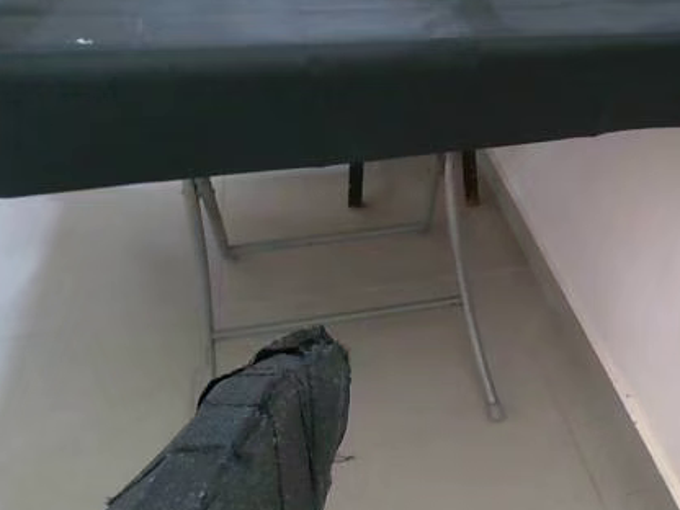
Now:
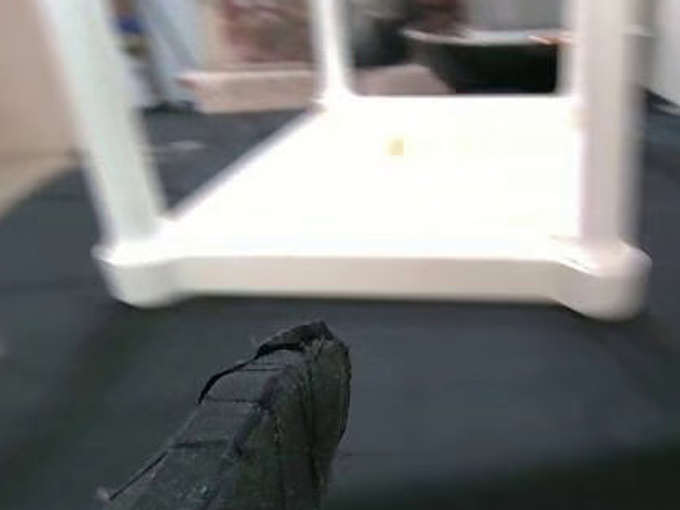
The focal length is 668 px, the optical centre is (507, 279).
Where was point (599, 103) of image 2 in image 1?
out of view
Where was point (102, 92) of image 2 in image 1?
out of view
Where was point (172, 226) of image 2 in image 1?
out of view
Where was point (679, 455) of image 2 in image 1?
[479, 49]
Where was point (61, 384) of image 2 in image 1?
out of view
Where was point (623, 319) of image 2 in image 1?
out of view
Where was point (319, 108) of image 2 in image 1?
out of view
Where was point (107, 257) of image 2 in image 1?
out of view
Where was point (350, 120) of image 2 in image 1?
out of view
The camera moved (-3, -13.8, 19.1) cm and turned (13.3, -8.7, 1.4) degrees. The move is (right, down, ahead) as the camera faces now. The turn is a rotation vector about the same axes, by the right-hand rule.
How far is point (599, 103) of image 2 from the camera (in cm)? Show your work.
In image 1: out of view, so can't triangulate
Depth by eye ≈ 38.2 cm
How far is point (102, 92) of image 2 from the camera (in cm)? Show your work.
In image 1: out of view, so can't triangulate
Depth by eye ≈ 41.7 cm
